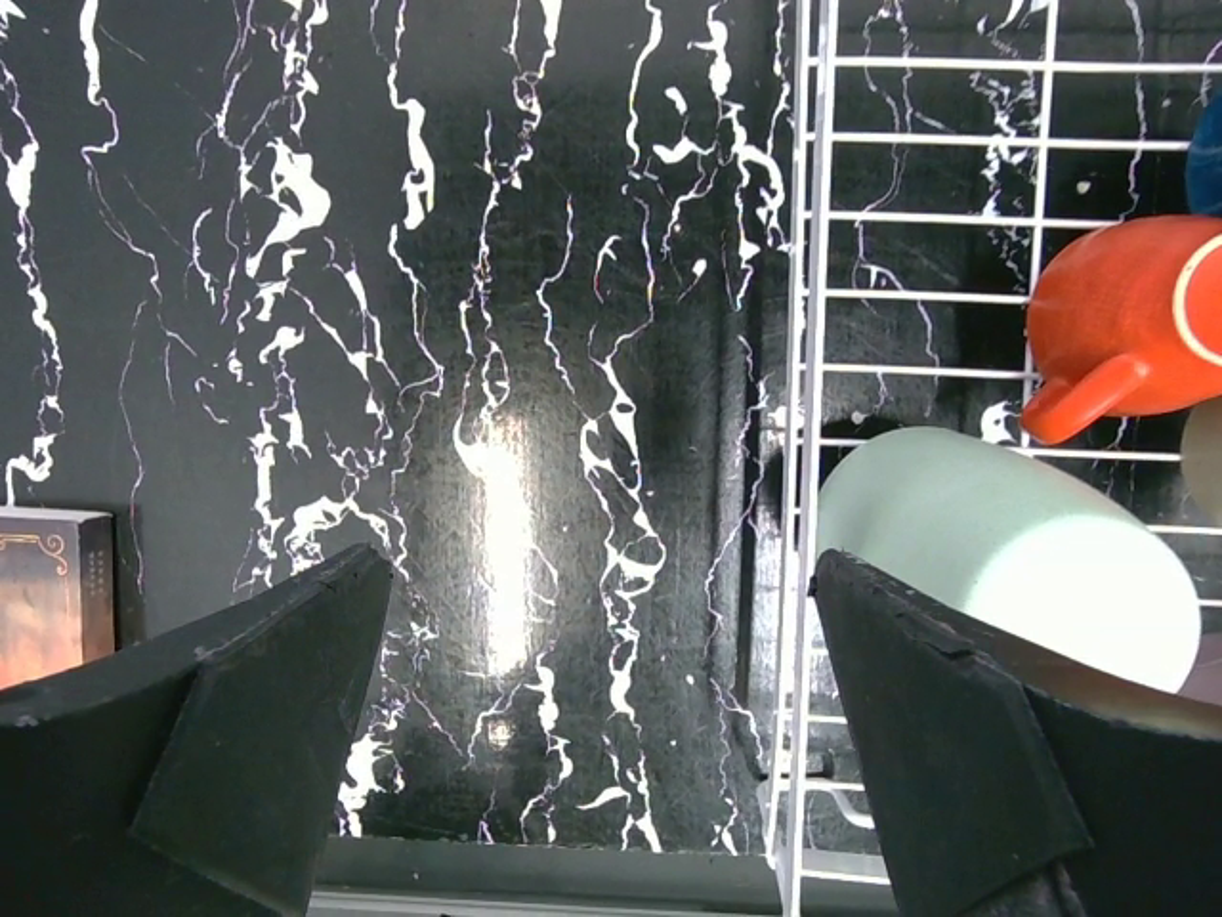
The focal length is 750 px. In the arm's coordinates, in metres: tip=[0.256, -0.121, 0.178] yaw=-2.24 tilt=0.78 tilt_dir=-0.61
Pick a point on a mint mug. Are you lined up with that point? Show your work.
Mint mug: pixel (993, 554)
Where the gripper would land if lowered straight down: (632, 477)
Error right in the image ≈ 0.085 m
Error up in the image ≈ -0.001 m
Image right, in the arm's axes = (cos(yaw), sin(yaw)) = (cos(-2.24), sin(-2.24)) = (-0.620, -0.784)
Image up, in the arm's axes = (-sin(yaw), cos(yaw)) = (0.784, -0.620)
Move = error right · image right + error up · image up = 0.085 · (-0.620, -0.784) + (-0.001) · (0.784, -0.620) = (-0.053, -0.066) m
Goal = tip + move = (0.256, -0.121) + (-0.053, -0.066) = (0.203, -0.187) m
Length of the move = √((-0.053)² + (-0.066)²) = 0.085 m
Lined up (within 0.02 m)? 0.085 ≥ 0.02, so no
